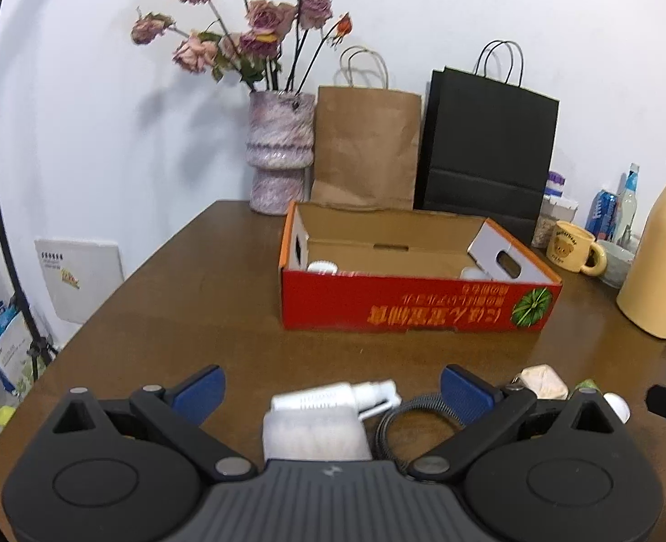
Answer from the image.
Query: What's the straight distance from the black bag @ (490, 145) over to the red cardboard box @ (417, 299) in cm? Just the number.
Result: 41.1
Query: What's the camera depth reading for the black bag @ (490, 145) in cm? Just the number.
Result: 56.0
Query: Which is further into the scene, the red cardboard box @ (417, 299) or the brown paper bag @ (365, 149)?
Result: brown paper bag
Query: how far away is the flower vase @ (281, 163) from the brown paper bag @ (365, 149)
Answer in cm. Just the number.
Result: 16.6
Query: how far away is the flower vase @ (281, 163) from the camera in this shot
Answer in cm. Just the number.
Result: 59.2
Query: In this image, is pixel (532, 203) over 90 centimeters away from the camera?
Result: No
Query: I want to know how far pixel (65, 268) is from the camera. Answer in cm. Just the number.
Result: 87.1
Query: am i right that pixel (297, 436) is further from camera than pixel (202, 159)
Result: No
